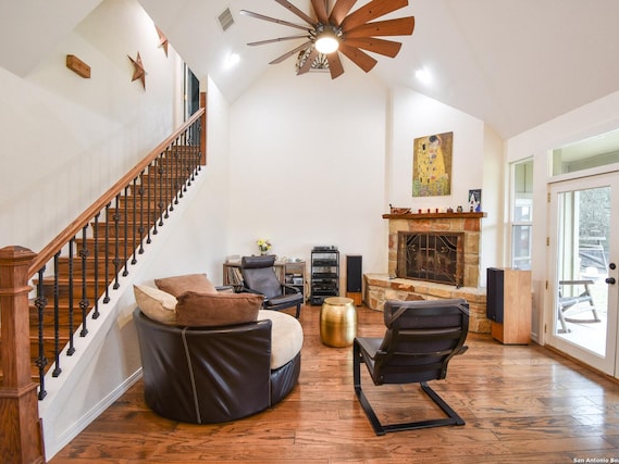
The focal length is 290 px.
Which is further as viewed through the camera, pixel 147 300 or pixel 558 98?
pixel 558 98

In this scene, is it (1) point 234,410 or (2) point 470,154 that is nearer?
(1) point 234,410

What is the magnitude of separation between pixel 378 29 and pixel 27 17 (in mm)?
2746

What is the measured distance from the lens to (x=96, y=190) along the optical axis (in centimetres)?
346

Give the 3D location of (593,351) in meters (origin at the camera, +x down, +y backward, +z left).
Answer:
(1.25, -2.88, -2.97)

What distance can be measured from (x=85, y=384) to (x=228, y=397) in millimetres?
1015

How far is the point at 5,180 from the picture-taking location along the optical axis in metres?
2.43

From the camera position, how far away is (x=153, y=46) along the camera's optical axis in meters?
4.52

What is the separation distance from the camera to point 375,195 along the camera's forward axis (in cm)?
549

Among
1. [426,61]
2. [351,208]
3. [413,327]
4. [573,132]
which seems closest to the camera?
[413,327]

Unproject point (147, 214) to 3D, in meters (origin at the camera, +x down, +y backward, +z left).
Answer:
(-0.19, -3.15, 1.75)

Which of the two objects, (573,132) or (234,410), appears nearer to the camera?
(234,410)

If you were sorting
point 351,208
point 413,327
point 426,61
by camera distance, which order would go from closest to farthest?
point 413,327 < point 426,61 < point 351,208

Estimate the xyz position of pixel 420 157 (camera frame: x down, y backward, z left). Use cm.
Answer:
(-135, -503, -199)

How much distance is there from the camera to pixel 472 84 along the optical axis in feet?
12.9

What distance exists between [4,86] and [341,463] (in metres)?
3.76

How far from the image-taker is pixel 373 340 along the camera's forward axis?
2448 millimetres

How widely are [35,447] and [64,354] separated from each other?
52 centimetres

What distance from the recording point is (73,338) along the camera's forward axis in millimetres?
2085

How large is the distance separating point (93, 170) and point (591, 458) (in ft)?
16.6

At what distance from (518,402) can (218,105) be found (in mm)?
5352

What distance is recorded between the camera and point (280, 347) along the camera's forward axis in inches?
89.9

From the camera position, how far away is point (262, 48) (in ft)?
15.7
